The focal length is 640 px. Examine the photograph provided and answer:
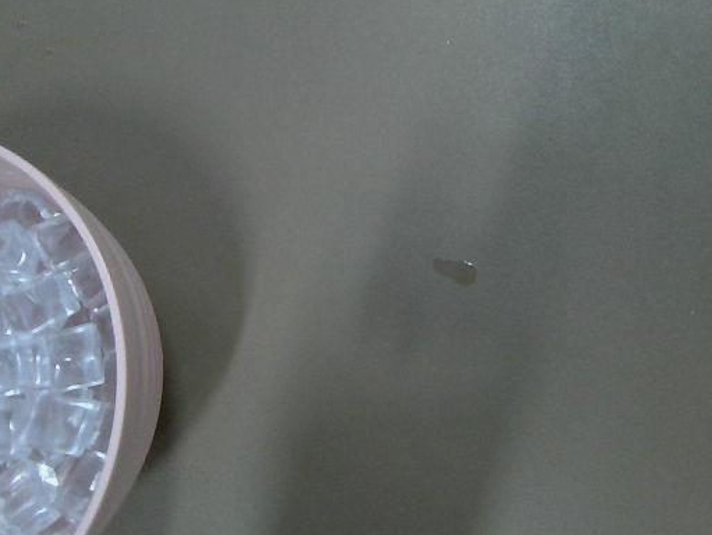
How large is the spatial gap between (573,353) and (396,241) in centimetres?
9.9

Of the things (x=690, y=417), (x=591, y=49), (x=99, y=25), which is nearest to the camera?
(x=690, y=417)

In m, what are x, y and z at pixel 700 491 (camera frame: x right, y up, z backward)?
(0.152, -0.099, -0.279)

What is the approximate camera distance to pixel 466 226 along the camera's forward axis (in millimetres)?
312

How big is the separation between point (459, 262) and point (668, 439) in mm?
123

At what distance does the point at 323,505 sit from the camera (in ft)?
1.018

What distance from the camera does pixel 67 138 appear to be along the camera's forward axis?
0.359 meters

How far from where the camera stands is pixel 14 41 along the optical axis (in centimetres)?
37.2

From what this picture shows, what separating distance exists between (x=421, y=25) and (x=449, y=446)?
210 mm

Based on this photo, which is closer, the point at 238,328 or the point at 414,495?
the point at 414,495

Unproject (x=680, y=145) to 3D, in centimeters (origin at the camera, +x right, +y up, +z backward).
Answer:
(15.3, 5.8, -29.6)

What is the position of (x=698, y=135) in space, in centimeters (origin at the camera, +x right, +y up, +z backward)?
(16.2, 6.2, -29.5)

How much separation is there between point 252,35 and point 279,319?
0.152m

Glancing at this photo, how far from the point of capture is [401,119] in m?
0.324

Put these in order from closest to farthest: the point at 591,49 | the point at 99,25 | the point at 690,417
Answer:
the point at 690,417 < the point at 591,49 < the point at 99,25

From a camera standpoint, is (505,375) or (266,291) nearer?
(505,375)

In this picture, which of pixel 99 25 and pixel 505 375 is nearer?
pixel 505 375

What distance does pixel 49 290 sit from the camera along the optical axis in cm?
28.9

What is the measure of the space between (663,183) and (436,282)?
0.117 meters

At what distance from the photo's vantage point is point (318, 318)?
1.053 ft

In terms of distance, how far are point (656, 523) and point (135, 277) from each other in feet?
0.823

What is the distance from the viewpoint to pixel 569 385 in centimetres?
29.4

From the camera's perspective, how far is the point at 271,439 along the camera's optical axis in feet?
1.045
